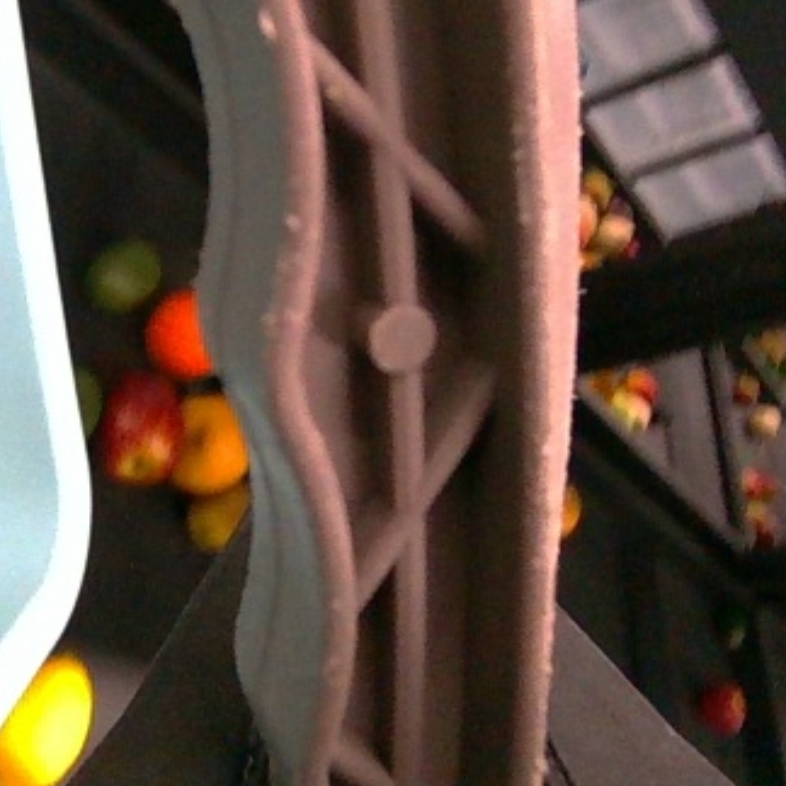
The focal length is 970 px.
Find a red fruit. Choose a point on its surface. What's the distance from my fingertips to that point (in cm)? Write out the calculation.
Where the fingertips would meet: at (342, 504), depth ~ 10.2 cm
Red fruit: at (139, 430), depth ~ 74.9 cm
Ahead = object depth - fingertip depth = 74.9 - 10.2 = 64.7 cm
Right of the fingertips ~ -10.1 cm
Down from the fingertips ~ 7.9 cm
Distance = sqrt(ahead**2 + right**2 + down**2) = sqrt(64.7**2 + (-10.1)**2 + 7.9**2) = 66.0 cm
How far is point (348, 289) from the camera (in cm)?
6.5
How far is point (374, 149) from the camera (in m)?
0.063
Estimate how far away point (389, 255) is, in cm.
6.4
